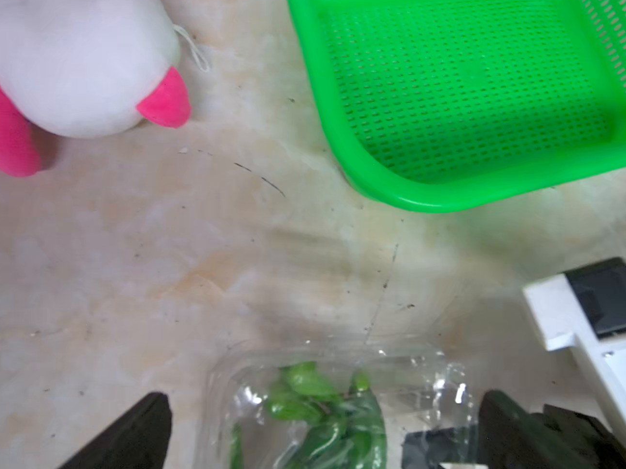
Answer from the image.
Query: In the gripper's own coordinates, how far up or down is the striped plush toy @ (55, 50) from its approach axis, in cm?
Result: up by 9 centimeters
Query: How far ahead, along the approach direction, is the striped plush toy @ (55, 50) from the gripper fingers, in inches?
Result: 6 inches
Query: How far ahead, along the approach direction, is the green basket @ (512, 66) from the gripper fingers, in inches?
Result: 12 inches
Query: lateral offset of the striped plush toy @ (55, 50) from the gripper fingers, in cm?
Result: left by 15 centimeters
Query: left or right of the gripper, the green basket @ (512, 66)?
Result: right
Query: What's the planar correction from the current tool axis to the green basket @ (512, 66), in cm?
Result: right by 20 centimeters and up by 7 centimeters
